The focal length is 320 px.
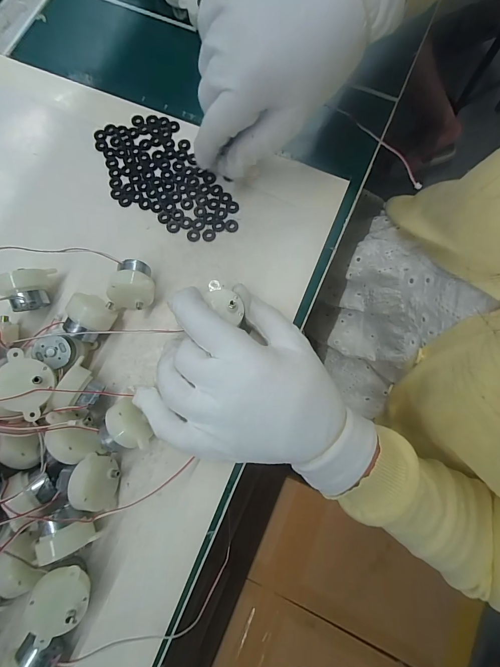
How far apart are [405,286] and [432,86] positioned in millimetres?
945

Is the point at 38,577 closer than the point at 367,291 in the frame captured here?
Yes

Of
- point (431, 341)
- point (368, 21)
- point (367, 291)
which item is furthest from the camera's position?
point (367, 291)

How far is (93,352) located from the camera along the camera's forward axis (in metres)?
0.239

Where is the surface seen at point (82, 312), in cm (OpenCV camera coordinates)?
(-11.3, -1.4, 21.4)

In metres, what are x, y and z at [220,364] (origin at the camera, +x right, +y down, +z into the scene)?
(-0.018, 0.019, 0.190)

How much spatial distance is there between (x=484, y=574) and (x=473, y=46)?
1.216 meters

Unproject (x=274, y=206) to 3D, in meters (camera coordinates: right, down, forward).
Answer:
(0.021, -0.107, 0.267)

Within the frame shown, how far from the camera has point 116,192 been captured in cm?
26.5

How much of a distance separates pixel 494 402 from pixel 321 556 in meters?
0.379

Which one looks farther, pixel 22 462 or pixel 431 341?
pixel 431 341

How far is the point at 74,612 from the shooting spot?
0.184 m

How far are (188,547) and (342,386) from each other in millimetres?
227

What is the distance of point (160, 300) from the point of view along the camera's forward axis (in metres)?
0.249

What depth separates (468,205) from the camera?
0.214 m

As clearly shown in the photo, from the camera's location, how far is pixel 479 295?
206mm

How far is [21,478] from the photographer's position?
0.662 feet

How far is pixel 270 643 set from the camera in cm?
40.1

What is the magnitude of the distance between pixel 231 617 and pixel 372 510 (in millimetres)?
324

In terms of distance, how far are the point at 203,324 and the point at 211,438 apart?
7.2cm

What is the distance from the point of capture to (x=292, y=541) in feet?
1.459

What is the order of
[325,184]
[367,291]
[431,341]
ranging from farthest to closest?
[367,291] → [325,184] → [431,341]
